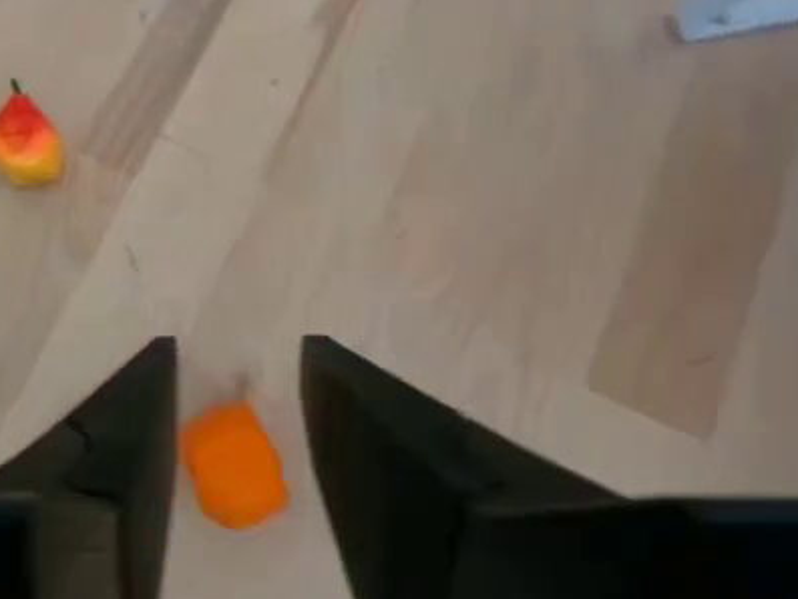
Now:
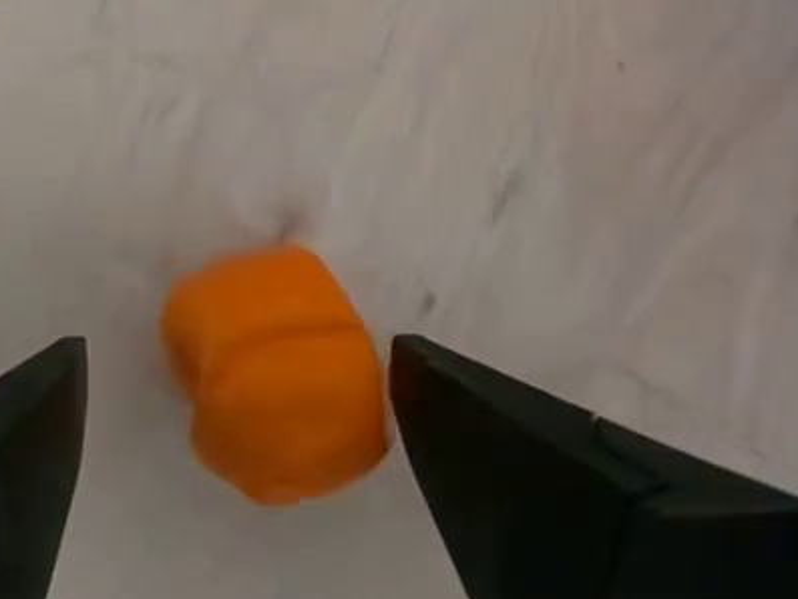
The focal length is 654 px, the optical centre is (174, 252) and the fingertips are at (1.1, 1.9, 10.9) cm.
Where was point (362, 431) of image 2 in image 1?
[274, 493]
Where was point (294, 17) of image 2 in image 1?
[236, 274]
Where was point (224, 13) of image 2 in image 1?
[199, 276]
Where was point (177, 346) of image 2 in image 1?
[187, 456]
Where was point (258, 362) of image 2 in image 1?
[224, 463]
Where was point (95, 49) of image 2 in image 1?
[136, 300]
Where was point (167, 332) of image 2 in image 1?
[183, 448]
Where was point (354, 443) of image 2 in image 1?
[271, 499]
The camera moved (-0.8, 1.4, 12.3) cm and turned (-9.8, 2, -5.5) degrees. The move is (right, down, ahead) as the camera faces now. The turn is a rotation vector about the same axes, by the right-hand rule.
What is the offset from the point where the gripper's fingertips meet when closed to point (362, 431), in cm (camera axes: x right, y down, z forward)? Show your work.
Match in image 1: (274, 493)
Lens distortion: small
With the camera's turn undone = (274, 493) rotated by (9.8, -2, 5.5) degrees = (229, 379)
Shift in x = 229 − 362 = -133 px
Pixels from centre = 229 − 174 = 55 px
Depth = (focal length × move right − pixels from centre × move ahead) ÷ shift = (654 × (-0.8) − 55 × 12.3) ÷ (-133) = (-523.2 − 676.5) ÷ (-133) = -1199.7 ÷ (-133) = 9.0 cm
Right of the camera = (x − centre x) × depth ÷ focal length = (362 − 174) × 9.0 ÷ 654 = 2.6 cm
Down from the camera = (y − centre y) × depth ÷ focal length = (431 − 252) × 9.0 ÷ 654 = 2.5 cm
Offset = (right, down, depth) − fingertips = (2.6, 2.5, 9.0) − (1.1, 1.9, 10.9) = (1.5, 0.6, -1.9) cm
Is that point where the fingertips would close? yes
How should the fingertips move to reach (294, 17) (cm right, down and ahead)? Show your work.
Match in image 1: (236, 274)
Lens distortion: small
With the camera's turn undone = (236, 274) rotated by (9.8, -2, 5.5) degrees = (216, 167)
Shift in y = 167 − 17 = 150 px
Pixels from centre = 167 − 252 = -85 px
Depth = (focal length × move down − pixels from centre × move ahead) ÷ shift = (654 × 1.4 − (-85) × 12.3) ÷ 150 = (915.6 − (-1045.5)) ÷ 150 = 1961.1 ÷ 150 = 13.1 cm
Right of the camera = (x − centre x) × depth ÷ focal length = (294 − 174) × 13.1 ÷ 654 = 2.4 cm
Down from the camera = (y − centre y) × depth ÷ focal length = (17 − 252) × 13.1 ÷ 654 = -4.7 cm
Offset = (right, down, depth) − fingertips = (2.4, -4.7, 13.1) − (1.1, 1.9, 10.9) = (1.3, -6.6, 2.2) cm
Is that point where the fingertips would close? no
